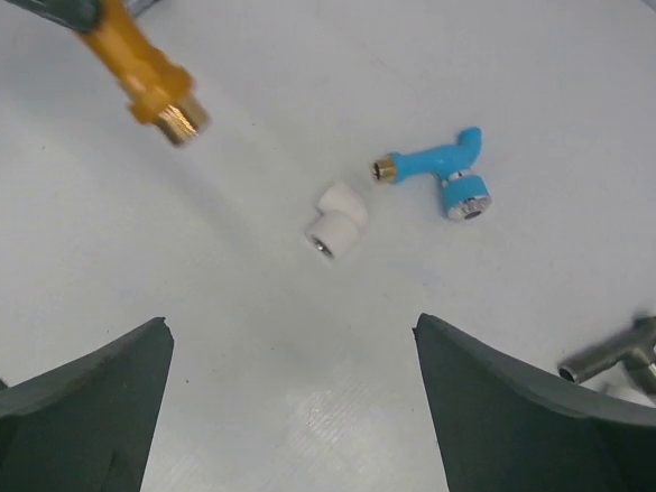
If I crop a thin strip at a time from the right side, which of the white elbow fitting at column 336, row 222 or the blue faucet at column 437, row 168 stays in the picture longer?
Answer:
The white elbow fitting.
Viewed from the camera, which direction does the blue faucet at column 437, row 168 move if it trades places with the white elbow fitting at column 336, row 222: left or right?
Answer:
Left.
